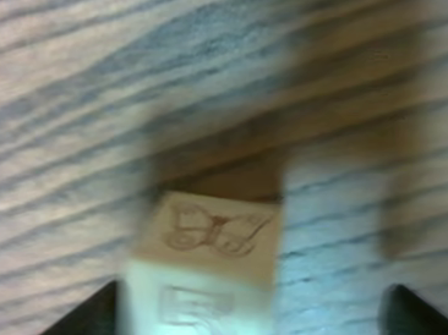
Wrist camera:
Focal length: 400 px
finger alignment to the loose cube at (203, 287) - Left 0.5 inches / up 0.6 inches
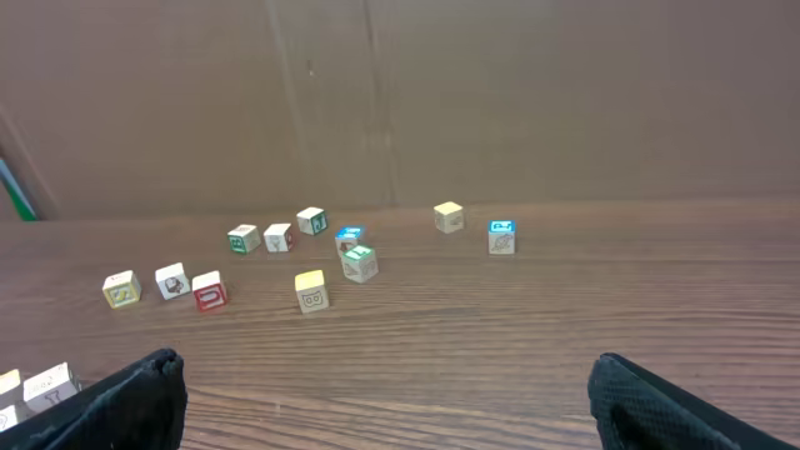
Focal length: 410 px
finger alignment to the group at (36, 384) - Left 12.0 inches / down 7.6 inches
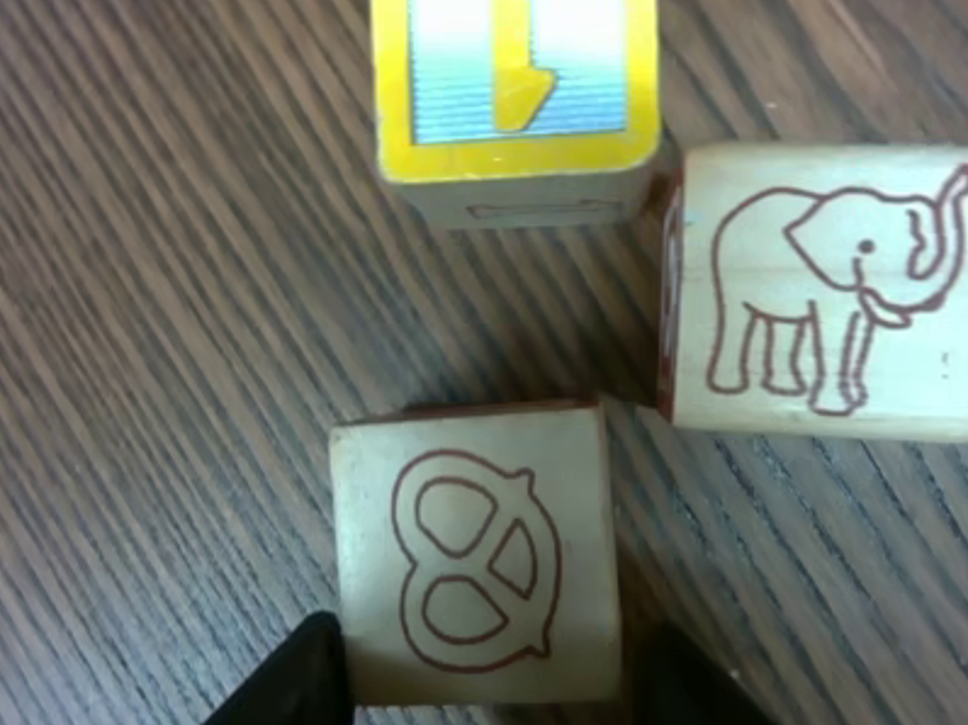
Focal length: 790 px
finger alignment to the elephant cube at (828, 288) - Right 1.2 inches / up 1.8 inches
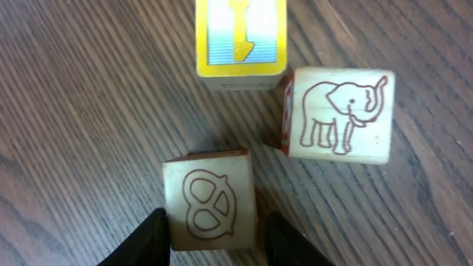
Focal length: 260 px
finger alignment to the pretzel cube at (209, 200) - Left 0.2 inches / up 0.6 inches
